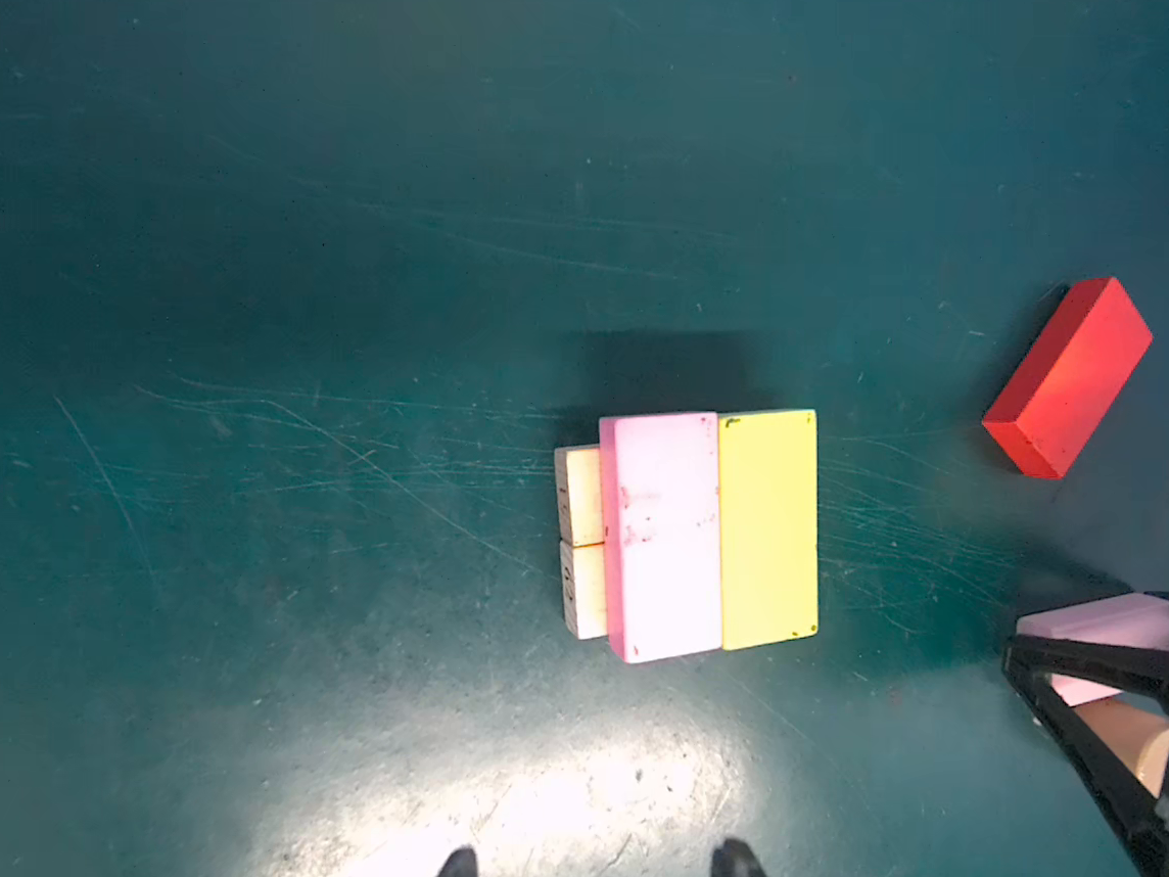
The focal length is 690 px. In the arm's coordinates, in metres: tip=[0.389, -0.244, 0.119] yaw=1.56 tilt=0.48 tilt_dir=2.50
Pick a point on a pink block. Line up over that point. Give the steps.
Pink block: pixel (658, 451)
Where the gripper would land: (477, 625)
Error right in the image ≈ 0.042 m
Error up in the image ≈ 0.047 m
Image right, in the arm's axes = (cos(yaw), sin(yaw)) = (cos(1.56), sin(1.56)) = (0.011, 1.000)
Image up, in the arm's axes = (-sin(yaw), cos(yaw)) = (-1.000, 0.011)
Move = error right × image right + error up × image up = 0.042 × (0.011, 1.000) + 0.047 × (-1.000, 0.011) = (-0.047, 0.043) m
Goal = tip + move = (0.389, -0.244) + (-0.047, 0.043) = (0.342, -0.201) m
Length of the move = √((-0.047)² + 0.043²) = 0.064 m
Lined up already (within 0.02 m)? 0.064 ≥ 0.02, so no
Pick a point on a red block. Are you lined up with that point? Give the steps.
Red block: pixel (1047, 412)
Where the gripper would land: (477, 625)
Error right in the image ≈ 0.189 m
Error up in the image ≈ 0.056 m
Image right, in the arm's axes = (cos(yaw), sin(yaw)) = (cos(1.56), sin(1.56)) = (0.011, 1.000)
Image up, in the arm's axes = (-sin(yaw), cos(yaw)) = (-1.000, 0.011)
Move = error right × image right + error up × image up = 0.189 × (0.011, 1.000) + 0.056 × (-1.000, 0.011) = (-0.054, 0.190) m
Goal = tip + move = (0.389, -0.244) + (-0.054, 0.190) = (0.335, -0.054) m
Length of the move = √((-0.054)² + 0.190²) = 0.198 m
Lined up (within 0.02 m)? 0.198 ≥ 0.02, so no
